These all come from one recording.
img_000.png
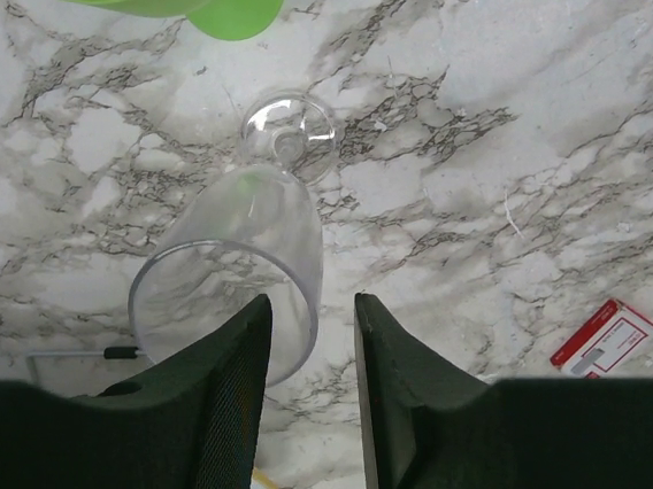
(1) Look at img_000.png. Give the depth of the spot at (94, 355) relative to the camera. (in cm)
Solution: 39.2 cm.
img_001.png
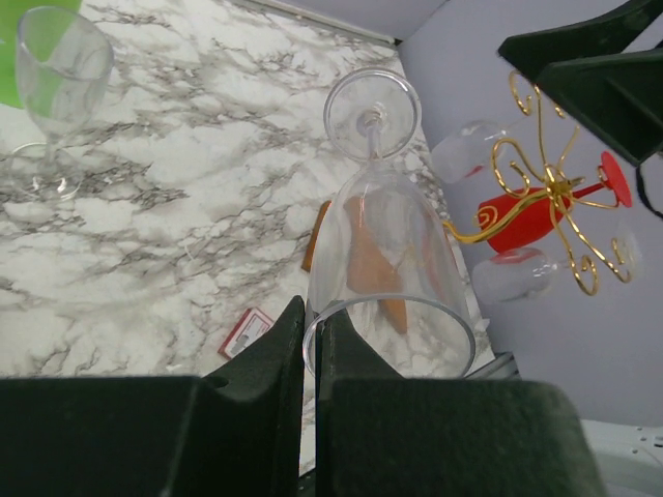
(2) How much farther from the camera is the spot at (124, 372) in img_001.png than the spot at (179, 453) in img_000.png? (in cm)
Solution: 35.4 cm.
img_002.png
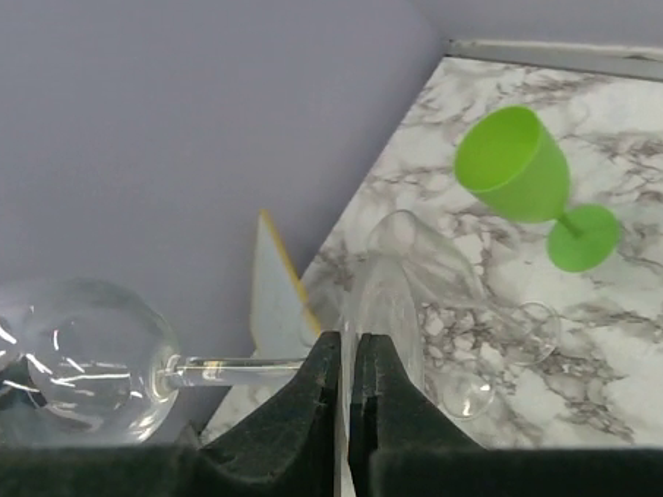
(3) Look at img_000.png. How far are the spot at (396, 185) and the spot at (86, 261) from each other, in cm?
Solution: 25.1 cm.
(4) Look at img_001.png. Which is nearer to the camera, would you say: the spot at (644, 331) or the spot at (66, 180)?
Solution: The spot at (66, 180).
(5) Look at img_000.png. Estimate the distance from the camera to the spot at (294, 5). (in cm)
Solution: 28.8 cm.
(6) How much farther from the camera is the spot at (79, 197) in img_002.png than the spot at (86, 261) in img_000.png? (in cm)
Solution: 39.7 cm.
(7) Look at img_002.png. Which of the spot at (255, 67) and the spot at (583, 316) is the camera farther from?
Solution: The spot at (255, 67).
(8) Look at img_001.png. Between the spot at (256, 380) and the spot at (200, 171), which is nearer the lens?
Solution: The spot at (256, 380).
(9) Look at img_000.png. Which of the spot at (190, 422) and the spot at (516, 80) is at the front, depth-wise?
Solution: The spot at (190, 422).
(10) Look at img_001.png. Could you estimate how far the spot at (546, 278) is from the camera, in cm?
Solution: 48.9 cm.
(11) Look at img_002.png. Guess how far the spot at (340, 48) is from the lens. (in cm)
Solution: 85.1 cm.
